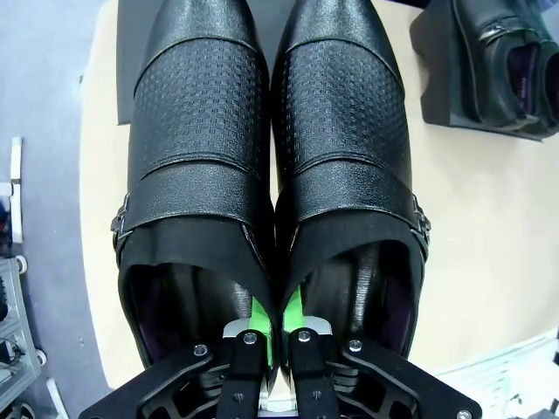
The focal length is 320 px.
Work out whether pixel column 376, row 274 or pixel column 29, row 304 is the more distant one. pixel column 29, row 304
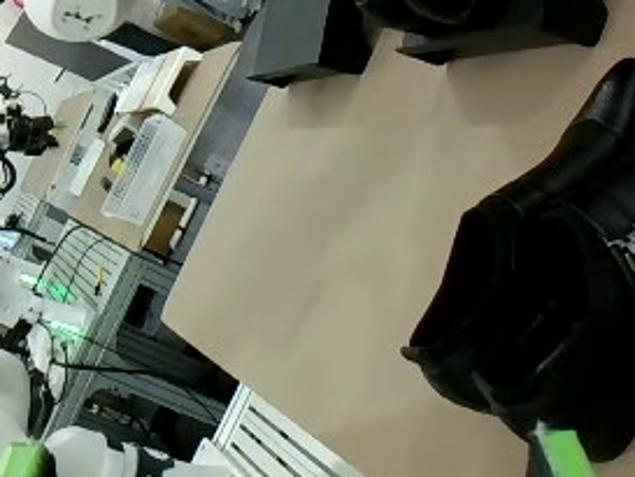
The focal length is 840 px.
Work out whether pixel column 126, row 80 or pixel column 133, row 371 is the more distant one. pixel column 126, row 80
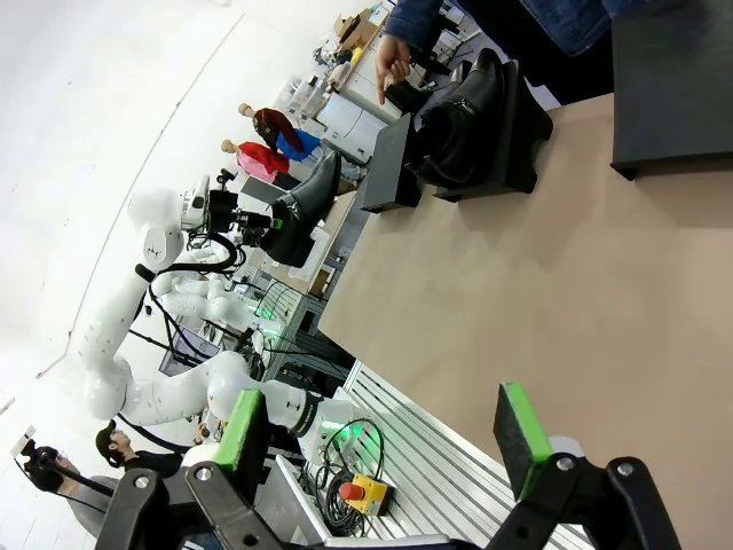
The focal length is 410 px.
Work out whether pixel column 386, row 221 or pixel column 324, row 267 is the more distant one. pixel column 324, row 267
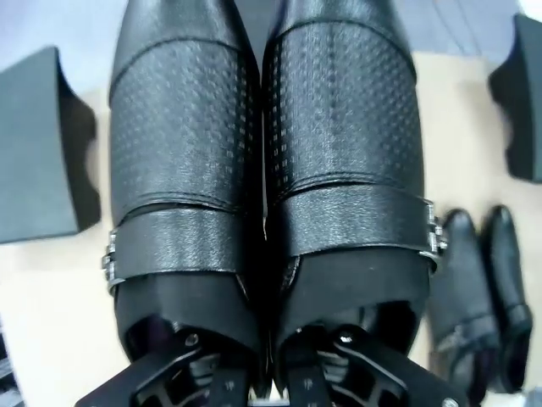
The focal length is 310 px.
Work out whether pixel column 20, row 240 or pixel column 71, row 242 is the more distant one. pixel column 71, row 242
